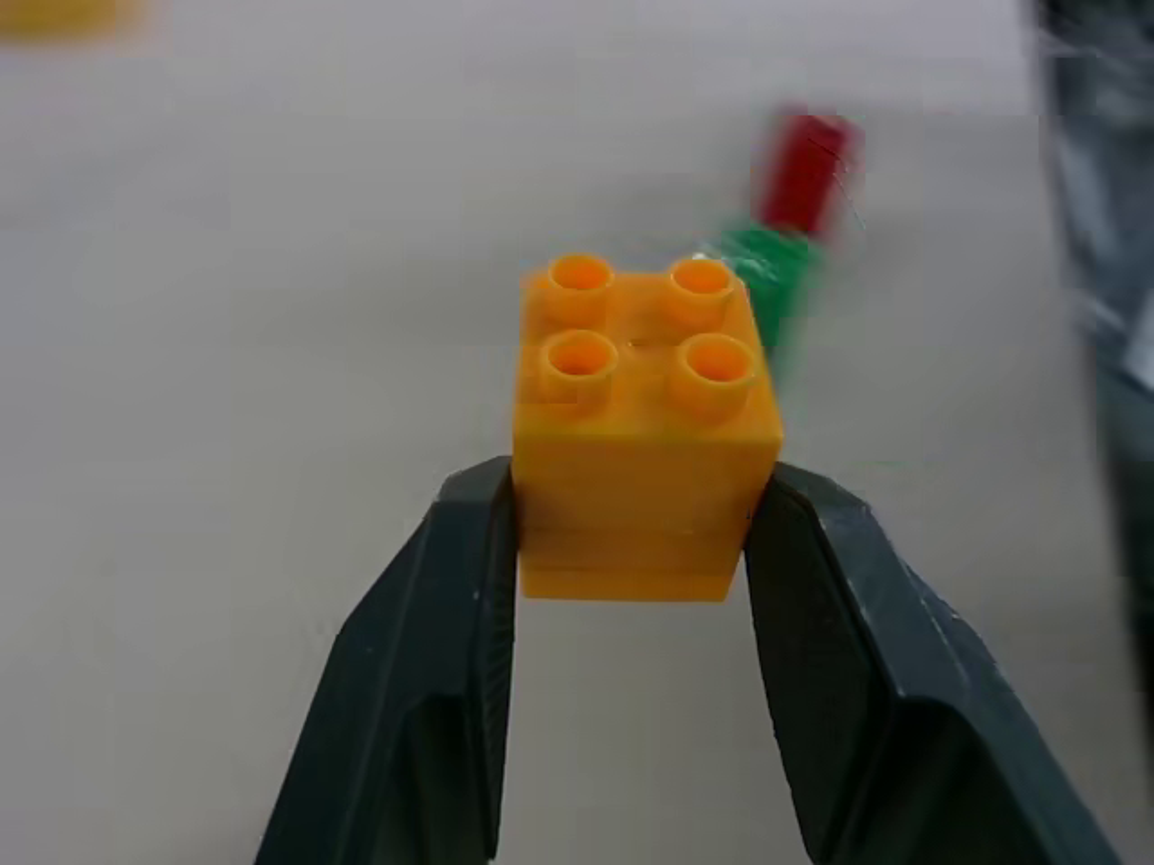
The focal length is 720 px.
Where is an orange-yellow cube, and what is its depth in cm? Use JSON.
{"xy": [646, 422], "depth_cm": 8.5}
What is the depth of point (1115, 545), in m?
0.211
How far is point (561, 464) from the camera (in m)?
0.088
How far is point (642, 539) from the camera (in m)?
0.097
